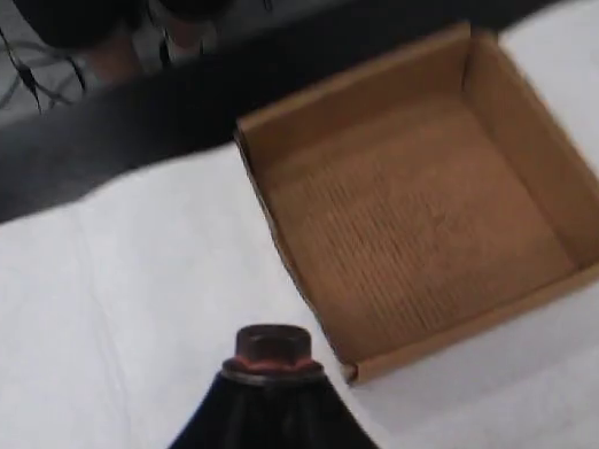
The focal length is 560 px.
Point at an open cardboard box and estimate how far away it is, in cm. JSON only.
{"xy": [432, 217], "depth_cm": 39.9}
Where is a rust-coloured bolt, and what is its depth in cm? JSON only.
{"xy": [272, 346], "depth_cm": 10.5}
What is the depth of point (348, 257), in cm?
38.3
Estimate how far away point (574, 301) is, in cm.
37.5
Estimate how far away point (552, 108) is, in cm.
44.7
